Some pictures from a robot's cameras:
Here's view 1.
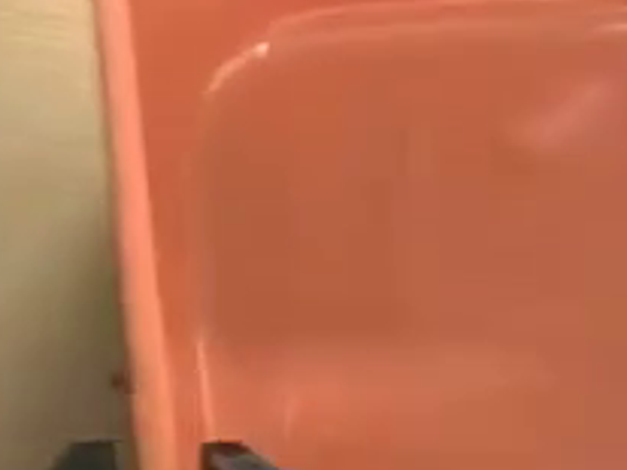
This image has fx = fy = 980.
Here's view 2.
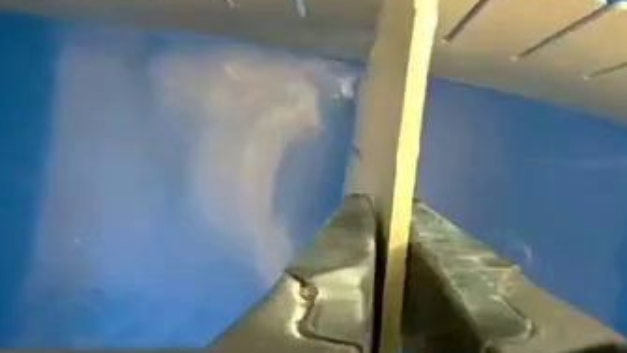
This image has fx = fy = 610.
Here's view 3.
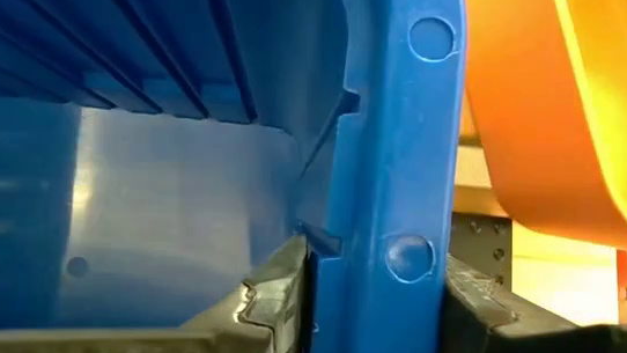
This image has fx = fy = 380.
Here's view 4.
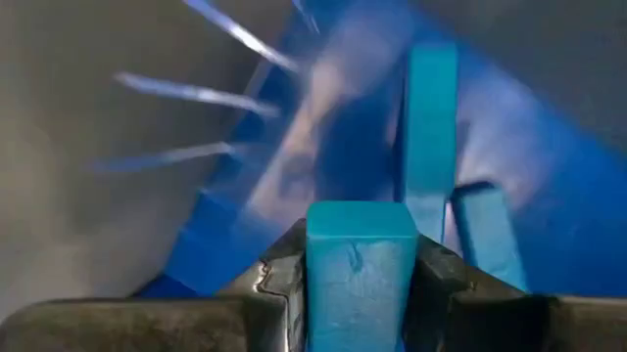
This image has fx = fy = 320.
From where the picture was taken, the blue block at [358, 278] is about 7 centimeters away.
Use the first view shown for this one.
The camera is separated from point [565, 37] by 23 centimeters.
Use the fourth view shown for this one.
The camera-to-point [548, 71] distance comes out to 18 centimeters.
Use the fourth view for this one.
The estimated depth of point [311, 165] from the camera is 20 centimeters.
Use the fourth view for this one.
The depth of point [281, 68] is 20 centimeters.
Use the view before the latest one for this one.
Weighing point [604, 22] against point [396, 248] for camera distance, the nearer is point [396, 248].
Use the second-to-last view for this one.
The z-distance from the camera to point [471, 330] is 6 centimeters.
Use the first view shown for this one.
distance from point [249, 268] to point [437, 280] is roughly 4 centimeters
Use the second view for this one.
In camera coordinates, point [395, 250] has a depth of 9 centimeters.
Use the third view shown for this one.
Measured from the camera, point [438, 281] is 7 centimeters away.
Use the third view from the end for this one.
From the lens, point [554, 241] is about 27 centimeters away.
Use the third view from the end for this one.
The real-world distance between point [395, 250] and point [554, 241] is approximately 21 centimeters.
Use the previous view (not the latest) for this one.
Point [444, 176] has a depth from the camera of 7 centimeters.
